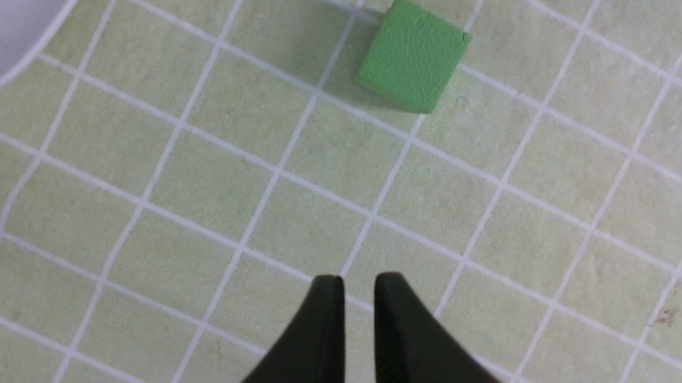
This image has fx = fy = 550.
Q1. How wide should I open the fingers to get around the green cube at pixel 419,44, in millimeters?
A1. About 34 millimeters.

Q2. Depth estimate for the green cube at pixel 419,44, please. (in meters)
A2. It's about 0.222 meters away.

